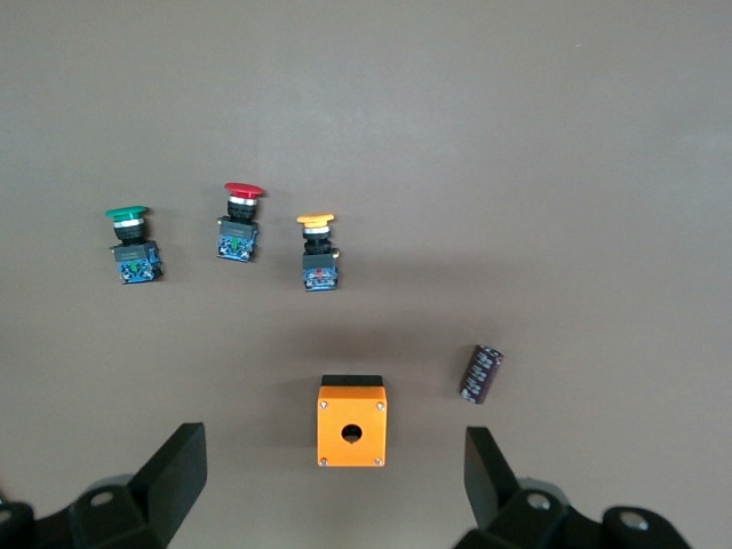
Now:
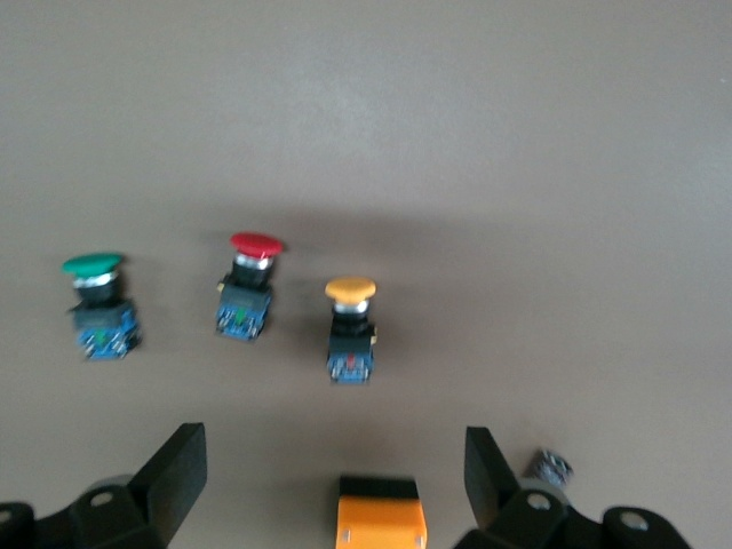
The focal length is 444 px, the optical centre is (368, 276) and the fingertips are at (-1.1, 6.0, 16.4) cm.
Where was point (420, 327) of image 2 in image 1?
[372, 247]
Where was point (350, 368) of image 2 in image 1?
[319, 279]
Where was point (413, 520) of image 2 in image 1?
[377, 396]
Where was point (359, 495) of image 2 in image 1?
[336, 385]
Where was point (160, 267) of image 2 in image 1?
[174, 215]
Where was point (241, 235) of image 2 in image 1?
[233, 183]
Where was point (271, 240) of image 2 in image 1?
[255, 187]
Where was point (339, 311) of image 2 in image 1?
[307, 233]
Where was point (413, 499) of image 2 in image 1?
[378, 386]
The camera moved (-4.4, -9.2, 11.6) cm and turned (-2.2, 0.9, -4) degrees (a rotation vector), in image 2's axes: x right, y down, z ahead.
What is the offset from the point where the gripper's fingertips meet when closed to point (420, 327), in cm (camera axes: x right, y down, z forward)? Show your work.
Match in image 1: (372, 247)
Lens distortion: small
Without the rotation = (372, 247) rotated by (2.2, -0.9, 4) degrees = (368, 230)
Disparity in y = 230 - 327 = -97 px
Pixels from centre = 230 - 276 = -46 px
Depth = (focal length * move down - pixels from centre * move ahead) / disparity = (444 * (-9.2) - (-46) * 11.6) / (-97) = (-4084.8 - (-533.6)) / (-97) = -3551.2 / (-97) = 36.6 cm
Right of the camera = (x - centre x) * depth / focal length = (420 - 368) * 36.6 / 444 = 4.3 cm
Down from the camera = (y - centre y) * depth / focal length = (327 - 276) * 36.6 / 444 = 4.2 cm
From the fingertips = (right, down, depth) - fingertips = (4.3, 4.2, 36.6) - (-1.1, 6.0, 16.4) = (5.4, -1.8, 20.2) cm
Between the fingers? no
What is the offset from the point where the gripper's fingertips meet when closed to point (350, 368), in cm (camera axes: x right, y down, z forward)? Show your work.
Match in image 1: (319, 279)
Lens distortion: small
Without the rotation = (319, 279) rotated by (2.2, -0.9, 4) degrees = (312, 258)
Disparity in y = 258 - 368 = -110 px
Pixels from centre = 258 - 276 = -18 px
Depth = (focal length * move down - pixels from centre * move ahead) / disparity = (444 * (-9.2) - (-18) * 11.6) / (-110) = (-4084.8 - (-208.8)) / (-110) = -3876 / (-110) = 35.2 cm
Right of the camera = (x - centre x) * depth / focal length = (350 - 368) * 35.2 / 444 = -1.4 cm
Down from the camera = (y - centre y) * depth / focal length = (368 - 276) * 35.2 / 444 = 7.3 cm
From the fingertips = (right, down, depth) - fingertips = (-1.4, 7.3, 35.2) - (-1.1, 6.0, 16.4) = (-0.3, 1.3, 18.8) cm
Between the fingers? no
